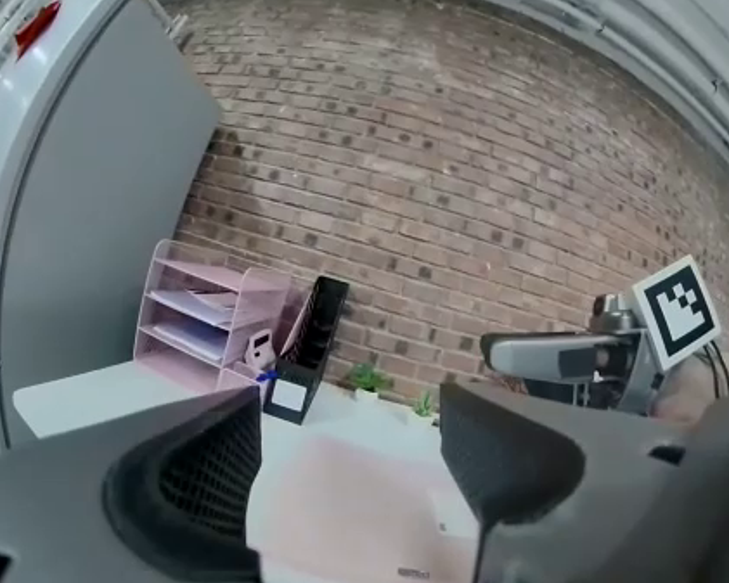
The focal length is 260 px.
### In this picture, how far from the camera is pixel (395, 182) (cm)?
76.6

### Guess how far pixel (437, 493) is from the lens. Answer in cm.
40.3

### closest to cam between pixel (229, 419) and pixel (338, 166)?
pixel (229, 419)

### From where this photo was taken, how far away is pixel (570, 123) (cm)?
76.0

